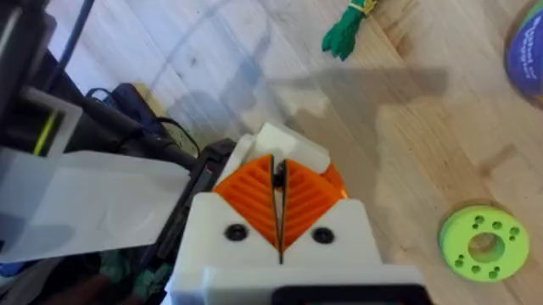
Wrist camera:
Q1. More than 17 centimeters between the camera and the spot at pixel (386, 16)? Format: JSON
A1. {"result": true}

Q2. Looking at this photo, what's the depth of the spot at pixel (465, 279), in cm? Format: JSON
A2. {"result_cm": 38.1}

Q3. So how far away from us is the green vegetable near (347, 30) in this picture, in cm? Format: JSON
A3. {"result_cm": 32.8}

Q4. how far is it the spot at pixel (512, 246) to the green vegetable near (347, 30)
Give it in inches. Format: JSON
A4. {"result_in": 11.8}

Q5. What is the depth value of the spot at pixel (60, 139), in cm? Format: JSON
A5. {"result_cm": 13.4}

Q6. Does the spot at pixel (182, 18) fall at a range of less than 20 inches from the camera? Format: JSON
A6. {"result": true}

